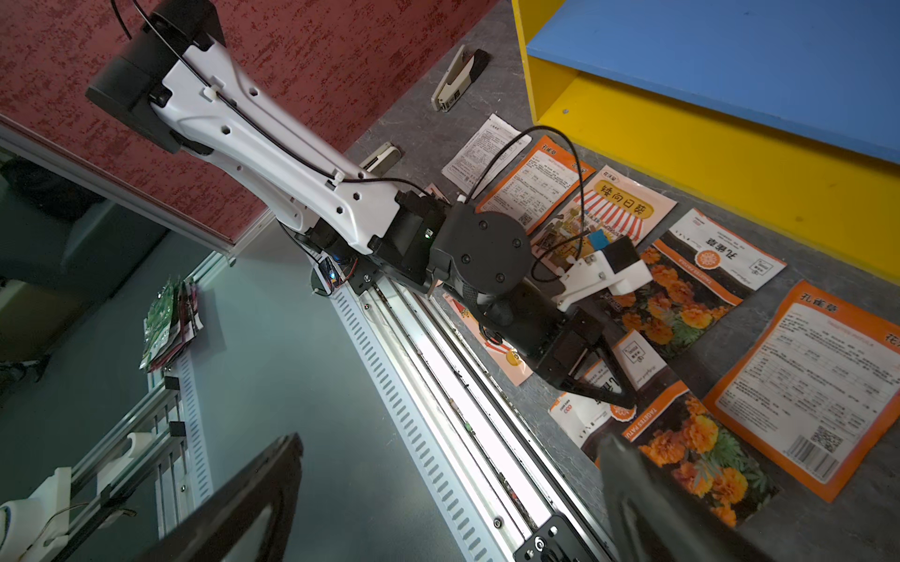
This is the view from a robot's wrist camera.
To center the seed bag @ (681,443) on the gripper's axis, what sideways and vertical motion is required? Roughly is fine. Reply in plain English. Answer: Move the gripper 21 cm right and 17 cm down.
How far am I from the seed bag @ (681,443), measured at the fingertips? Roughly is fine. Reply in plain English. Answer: 30 cm from the fingertips.
